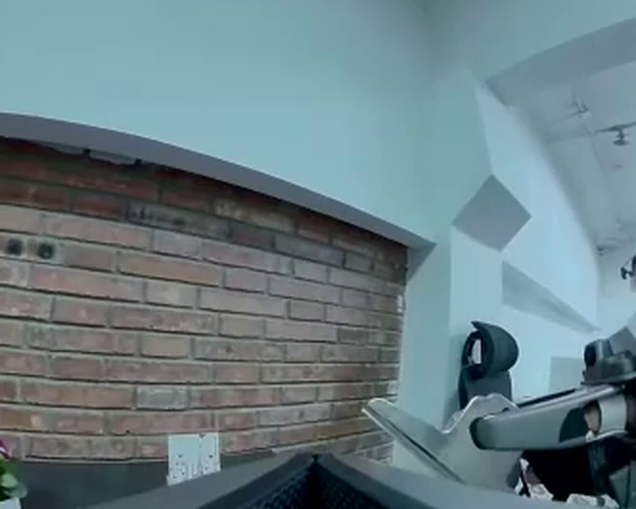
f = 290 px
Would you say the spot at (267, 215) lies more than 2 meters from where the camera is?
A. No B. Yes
A

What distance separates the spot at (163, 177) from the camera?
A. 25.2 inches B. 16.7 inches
A

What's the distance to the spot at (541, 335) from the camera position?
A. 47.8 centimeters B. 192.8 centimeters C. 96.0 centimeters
B

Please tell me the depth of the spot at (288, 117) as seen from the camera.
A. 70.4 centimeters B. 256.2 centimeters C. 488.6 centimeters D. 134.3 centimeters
A

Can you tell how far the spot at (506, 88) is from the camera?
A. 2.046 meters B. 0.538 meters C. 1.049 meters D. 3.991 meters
C

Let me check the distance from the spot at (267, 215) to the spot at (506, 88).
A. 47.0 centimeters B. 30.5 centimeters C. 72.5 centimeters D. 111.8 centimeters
D

